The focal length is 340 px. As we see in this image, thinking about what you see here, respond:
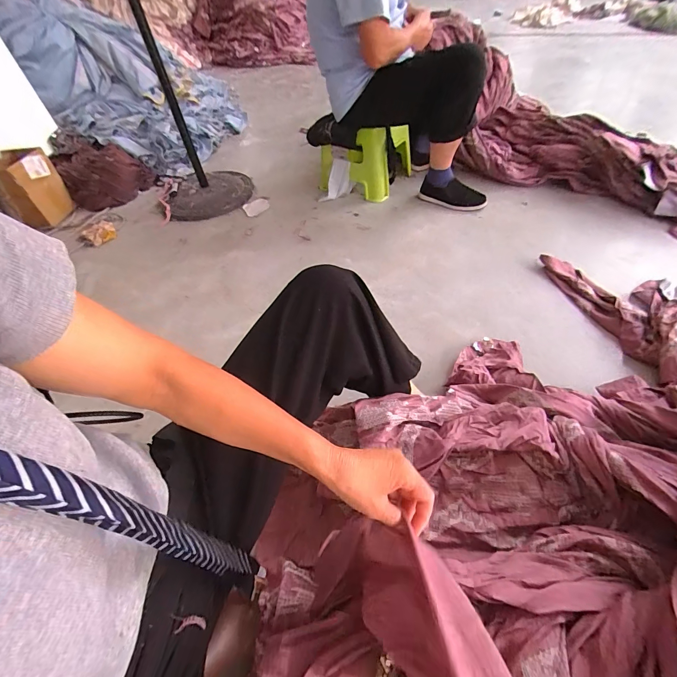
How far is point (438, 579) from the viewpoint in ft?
1.030

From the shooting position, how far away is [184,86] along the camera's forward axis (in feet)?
6.098

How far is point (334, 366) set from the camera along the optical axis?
0.469 metres

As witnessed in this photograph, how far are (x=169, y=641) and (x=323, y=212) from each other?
4.305 feet

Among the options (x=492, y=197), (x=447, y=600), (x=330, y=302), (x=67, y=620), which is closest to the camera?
(x=67, y=620)

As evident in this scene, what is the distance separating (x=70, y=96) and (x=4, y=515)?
2.218 meters

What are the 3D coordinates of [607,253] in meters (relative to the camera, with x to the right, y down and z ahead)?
(0.840, -0.267, 1.077)

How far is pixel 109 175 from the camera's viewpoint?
1486 millimetres

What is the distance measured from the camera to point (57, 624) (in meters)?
0.184

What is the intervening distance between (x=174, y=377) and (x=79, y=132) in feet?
6.433

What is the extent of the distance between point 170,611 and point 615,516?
0.549m

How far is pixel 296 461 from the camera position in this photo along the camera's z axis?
0.334 metres

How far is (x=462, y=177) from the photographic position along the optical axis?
4.561ft

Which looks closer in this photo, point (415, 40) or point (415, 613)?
point (415, 613)

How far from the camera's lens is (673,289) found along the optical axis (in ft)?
3.021

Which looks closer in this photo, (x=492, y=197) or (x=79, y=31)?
(x=492, y=197)

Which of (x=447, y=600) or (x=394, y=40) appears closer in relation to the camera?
(x=447, y=600)

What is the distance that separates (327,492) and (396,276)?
0.685 meters

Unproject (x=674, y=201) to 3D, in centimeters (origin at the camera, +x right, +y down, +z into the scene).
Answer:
(107.4, -43.8, 110.1)

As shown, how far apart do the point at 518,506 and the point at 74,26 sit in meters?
2.496

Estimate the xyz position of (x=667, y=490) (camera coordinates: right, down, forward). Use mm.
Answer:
(405, 187, 425)

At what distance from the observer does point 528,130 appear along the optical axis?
4.450ft

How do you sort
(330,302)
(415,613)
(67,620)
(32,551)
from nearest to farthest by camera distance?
(32,551) → (67,620) → (415,613) → (330,302)
